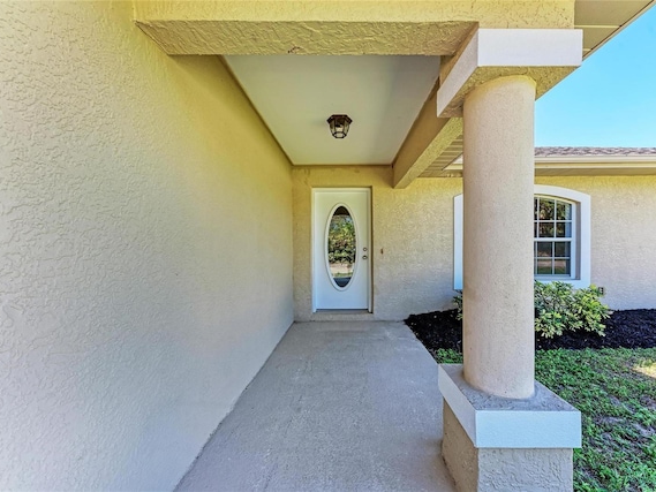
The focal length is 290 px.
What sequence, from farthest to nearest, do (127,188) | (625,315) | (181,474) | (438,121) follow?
(625,315) > (438,121) > (181,474) > (127,188)

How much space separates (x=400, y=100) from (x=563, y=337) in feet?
13.6

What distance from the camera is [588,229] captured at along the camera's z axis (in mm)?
5188

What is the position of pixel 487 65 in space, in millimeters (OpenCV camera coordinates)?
(813, -919, 1420)

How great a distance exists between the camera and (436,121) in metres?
2.60

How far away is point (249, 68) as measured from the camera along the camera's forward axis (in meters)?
2.41

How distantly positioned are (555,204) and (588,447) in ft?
16.0

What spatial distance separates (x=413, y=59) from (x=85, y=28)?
1999mm

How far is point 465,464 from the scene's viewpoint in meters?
1.60

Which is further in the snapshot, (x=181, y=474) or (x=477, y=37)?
(x=181, y=474)

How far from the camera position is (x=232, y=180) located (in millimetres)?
2622

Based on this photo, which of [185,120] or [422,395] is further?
[422,395]

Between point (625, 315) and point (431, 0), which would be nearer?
point (431, 0)

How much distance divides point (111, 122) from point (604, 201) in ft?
24.1

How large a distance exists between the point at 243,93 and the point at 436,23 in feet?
6.42

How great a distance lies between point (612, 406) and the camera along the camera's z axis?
7.91 ft

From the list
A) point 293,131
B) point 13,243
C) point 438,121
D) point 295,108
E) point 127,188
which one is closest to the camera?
point 13,243

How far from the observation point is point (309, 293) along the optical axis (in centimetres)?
545

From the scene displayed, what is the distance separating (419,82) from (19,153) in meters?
2.64

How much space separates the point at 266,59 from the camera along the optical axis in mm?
2258

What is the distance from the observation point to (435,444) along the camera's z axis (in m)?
2.04

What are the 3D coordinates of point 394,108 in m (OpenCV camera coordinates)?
(0.72, -1.46, 3.03)

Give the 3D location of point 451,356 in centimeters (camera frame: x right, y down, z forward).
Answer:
(159, 142, 361)
